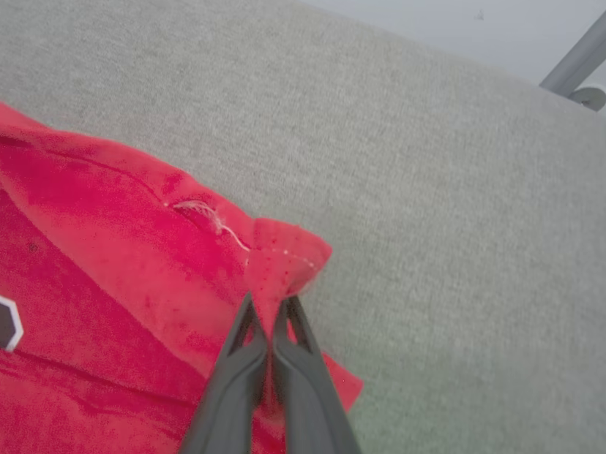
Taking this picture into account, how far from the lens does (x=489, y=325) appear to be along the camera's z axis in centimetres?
19.4

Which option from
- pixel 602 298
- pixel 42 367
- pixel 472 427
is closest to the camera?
pixel 42 367

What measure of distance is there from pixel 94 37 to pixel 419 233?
9.27 inches

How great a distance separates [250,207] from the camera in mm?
190

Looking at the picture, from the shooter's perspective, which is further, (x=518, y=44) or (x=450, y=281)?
(x=518, y=44)

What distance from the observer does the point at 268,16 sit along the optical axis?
0.269 m

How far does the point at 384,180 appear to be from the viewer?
21.8 cm

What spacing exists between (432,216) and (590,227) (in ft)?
0.354

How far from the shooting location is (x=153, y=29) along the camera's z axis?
236 millimetres

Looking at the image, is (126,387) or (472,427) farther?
(472,427)

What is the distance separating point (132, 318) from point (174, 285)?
22 mm

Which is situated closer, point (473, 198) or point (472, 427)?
point (472, 427)

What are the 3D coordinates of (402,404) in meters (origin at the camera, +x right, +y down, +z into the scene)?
(0.044, 0.080, 0.167)

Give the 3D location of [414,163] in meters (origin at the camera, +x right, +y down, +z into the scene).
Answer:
(0.067, -0.038, 0.230)

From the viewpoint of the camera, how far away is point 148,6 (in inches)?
9.75

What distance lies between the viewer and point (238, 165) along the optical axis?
20.0 cm

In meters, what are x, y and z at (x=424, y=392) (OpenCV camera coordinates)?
(0.055, 0.076, 0.172)

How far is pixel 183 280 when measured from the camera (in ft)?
0.506

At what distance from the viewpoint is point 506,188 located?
0.781 ft

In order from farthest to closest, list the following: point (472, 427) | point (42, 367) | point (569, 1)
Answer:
1. point (569, 1)
2. point (472, 427)
3. point (42, 367)

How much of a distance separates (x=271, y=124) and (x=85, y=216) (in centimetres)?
11.6

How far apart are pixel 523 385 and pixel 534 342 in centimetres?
2.4

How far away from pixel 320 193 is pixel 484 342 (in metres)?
0.111
